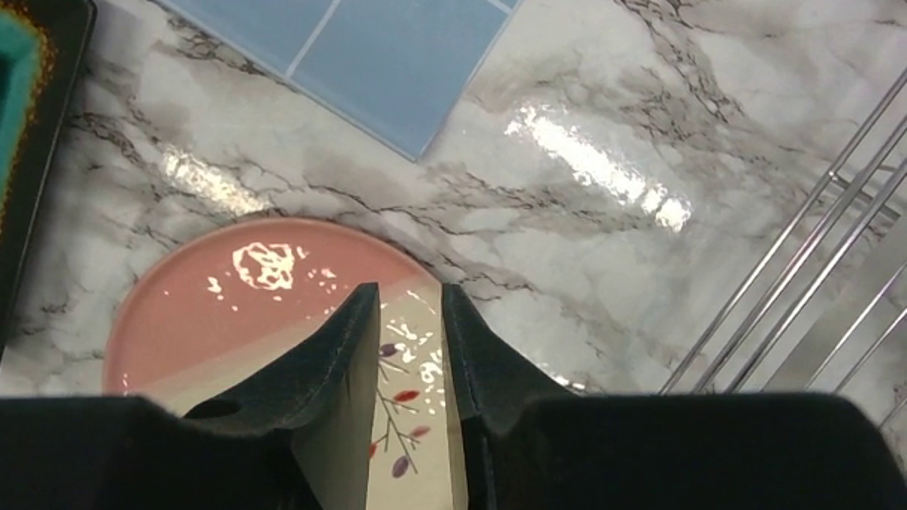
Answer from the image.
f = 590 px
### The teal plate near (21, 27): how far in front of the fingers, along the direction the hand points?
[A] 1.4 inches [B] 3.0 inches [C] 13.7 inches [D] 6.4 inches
[D]

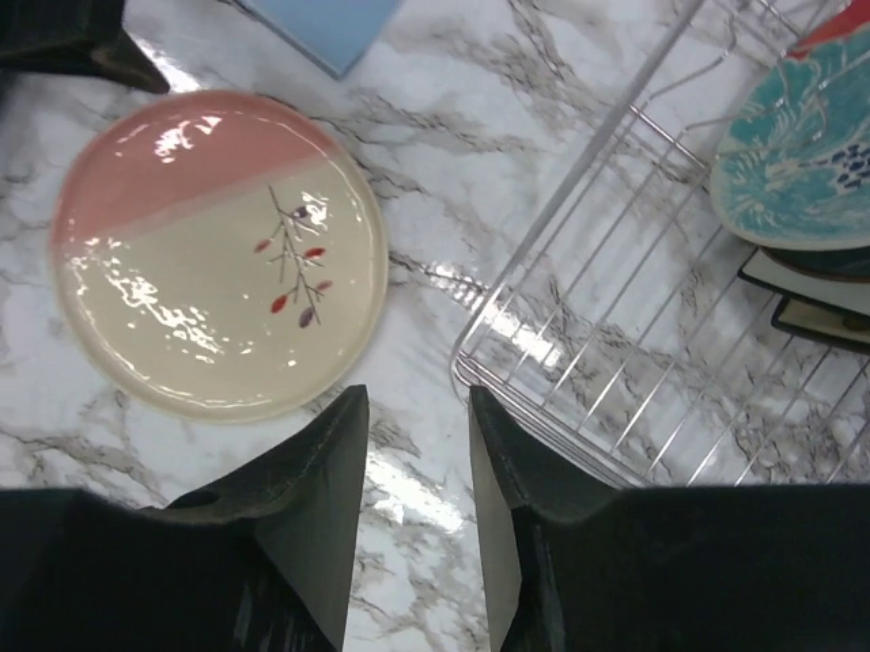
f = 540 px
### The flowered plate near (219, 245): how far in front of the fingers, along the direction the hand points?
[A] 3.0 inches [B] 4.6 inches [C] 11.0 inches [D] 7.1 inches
[D]

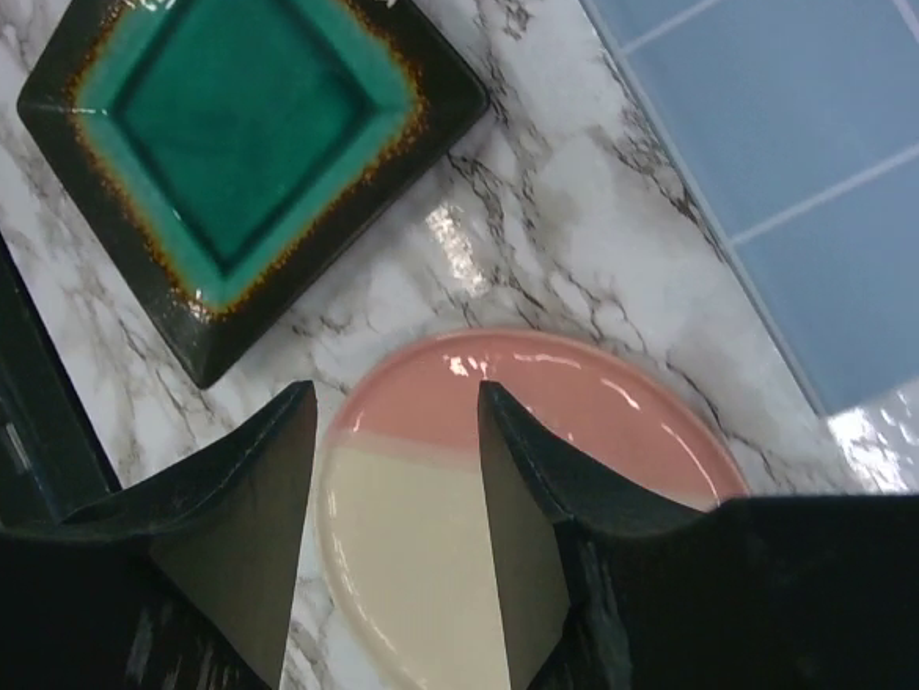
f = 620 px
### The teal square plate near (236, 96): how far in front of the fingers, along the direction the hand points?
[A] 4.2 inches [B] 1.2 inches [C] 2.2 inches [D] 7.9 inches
[D]

